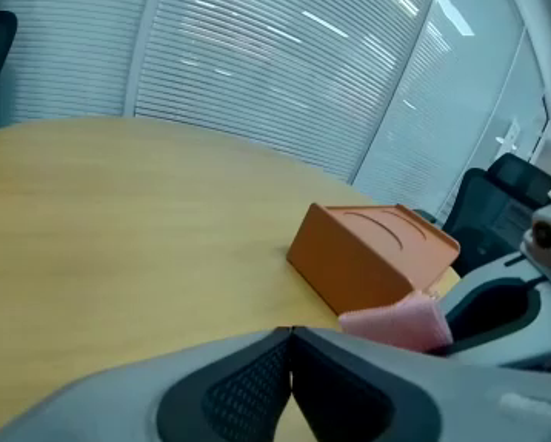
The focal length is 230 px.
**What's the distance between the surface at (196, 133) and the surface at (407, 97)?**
About 108.5 cm, straight-line.

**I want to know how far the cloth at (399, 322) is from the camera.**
I'd estimate 11.9 cm.

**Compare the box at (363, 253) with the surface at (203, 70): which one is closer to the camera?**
The box at (363, 253), I think.

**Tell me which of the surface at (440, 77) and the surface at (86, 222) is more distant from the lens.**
The surface at (440, 77), by depth.

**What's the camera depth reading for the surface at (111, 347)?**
I'd say 13.1 cm.

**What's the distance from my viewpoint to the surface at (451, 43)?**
Roughly 90.3 cm.

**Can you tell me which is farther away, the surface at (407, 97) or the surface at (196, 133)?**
It would be the surface at (407, 97).

